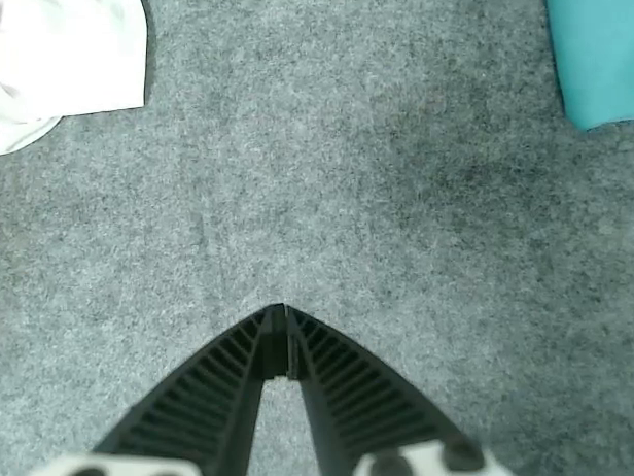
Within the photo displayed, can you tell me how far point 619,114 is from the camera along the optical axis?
19.6 centimetres

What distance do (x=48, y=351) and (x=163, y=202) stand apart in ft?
0.338

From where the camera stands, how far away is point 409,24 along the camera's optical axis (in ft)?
0.728

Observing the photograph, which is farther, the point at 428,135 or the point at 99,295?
the point at 99,295

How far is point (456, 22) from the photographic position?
0.219m

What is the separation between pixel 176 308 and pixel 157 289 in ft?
0.046

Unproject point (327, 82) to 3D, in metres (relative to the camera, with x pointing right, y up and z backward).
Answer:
(0.005, 0.076, -0.227)

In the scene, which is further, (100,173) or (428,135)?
(100,173)

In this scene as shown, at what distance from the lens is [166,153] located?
238 mm

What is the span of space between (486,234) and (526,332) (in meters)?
0.048

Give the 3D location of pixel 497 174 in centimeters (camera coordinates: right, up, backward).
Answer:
(8.4, 2.9, -21.8)

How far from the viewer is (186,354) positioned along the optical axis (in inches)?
9.40

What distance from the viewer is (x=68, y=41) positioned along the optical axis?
22.7cm

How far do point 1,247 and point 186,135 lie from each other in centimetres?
12.2

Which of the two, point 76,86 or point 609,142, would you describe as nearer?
point 609,142

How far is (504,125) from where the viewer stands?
216mm

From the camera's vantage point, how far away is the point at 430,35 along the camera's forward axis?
8.68 inches

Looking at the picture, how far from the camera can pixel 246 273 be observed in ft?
0.766

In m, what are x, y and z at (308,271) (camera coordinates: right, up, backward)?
(-0.004, -0.017, -0.229)

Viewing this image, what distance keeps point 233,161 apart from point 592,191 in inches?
6.66

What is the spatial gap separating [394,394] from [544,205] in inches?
6.23
